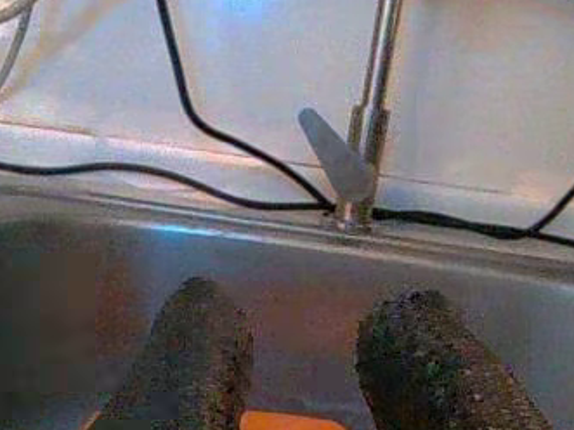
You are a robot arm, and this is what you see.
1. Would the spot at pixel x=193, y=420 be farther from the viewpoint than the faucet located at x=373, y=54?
No
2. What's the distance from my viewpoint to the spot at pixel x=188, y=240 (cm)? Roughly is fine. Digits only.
45
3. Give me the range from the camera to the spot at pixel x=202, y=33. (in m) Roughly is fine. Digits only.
0.53
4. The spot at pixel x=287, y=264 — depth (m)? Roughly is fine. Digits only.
0.46
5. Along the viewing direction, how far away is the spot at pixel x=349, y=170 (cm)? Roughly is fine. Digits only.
46
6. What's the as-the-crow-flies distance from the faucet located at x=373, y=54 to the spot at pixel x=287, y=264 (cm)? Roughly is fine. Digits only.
15
